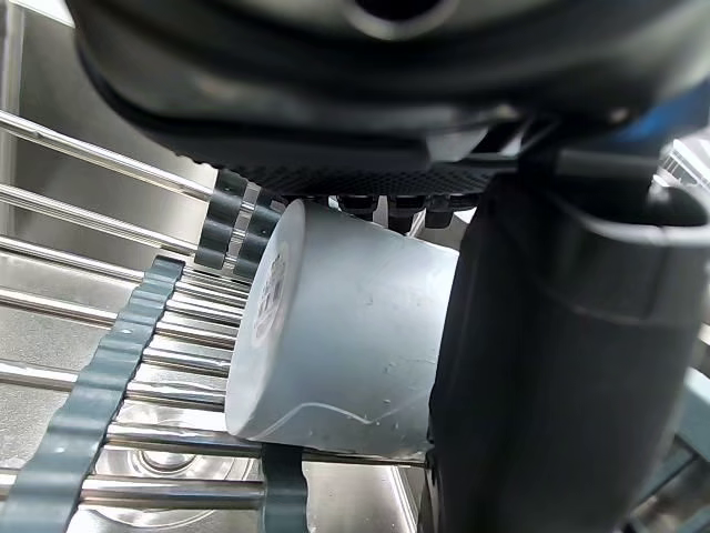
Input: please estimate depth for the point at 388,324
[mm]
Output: Close to 86 mm.
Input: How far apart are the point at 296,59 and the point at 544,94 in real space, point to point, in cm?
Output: I'd say 3.3 cm.
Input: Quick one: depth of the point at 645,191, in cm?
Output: About 4.8 cm.
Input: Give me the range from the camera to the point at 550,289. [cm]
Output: Maybe 4.7 cm.
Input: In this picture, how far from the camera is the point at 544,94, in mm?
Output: It's roughly 44 mm from the lens.
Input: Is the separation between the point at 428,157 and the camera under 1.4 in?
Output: nope
